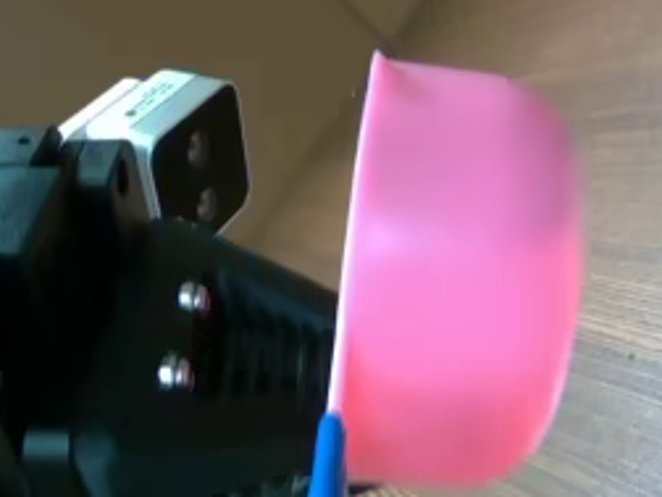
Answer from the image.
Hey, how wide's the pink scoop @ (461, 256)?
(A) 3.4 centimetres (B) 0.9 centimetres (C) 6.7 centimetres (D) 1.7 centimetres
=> A
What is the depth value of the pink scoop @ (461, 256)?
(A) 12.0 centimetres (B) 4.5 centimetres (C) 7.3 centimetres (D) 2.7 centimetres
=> A
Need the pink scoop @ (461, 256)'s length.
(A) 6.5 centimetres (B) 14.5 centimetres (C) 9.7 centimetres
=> A
